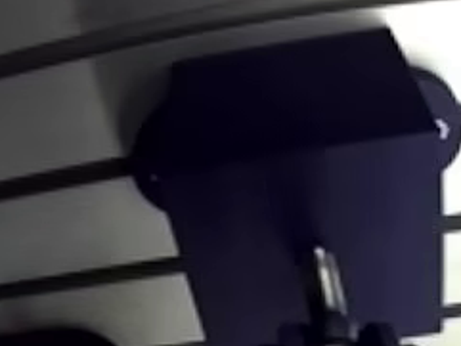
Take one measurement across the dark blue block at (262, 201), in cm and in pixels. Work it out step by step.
Real size ≈ 7.4 cm
Edges: (166, 216), (442, 175)
Size in pixels = sqrt((442 - 166)^2 + (216 - 175)^2) = 279 px
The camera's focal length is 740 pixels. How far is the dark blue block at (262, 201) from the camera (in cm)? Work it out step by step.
Distance from the camera = focal length * real size / size in pixels = 740 * 7.4 / 279 = 19.6 cm
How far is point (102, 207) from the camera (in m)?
0.28
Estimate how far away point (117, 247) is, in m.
0.29
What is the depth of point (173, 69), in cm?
23.7
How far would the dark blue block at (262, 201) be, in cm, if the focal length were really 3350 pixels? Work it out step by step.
Distance from the camera = focal length * real size / size in pixels = 3350 * 7.4 / 279 = 88.9 cm
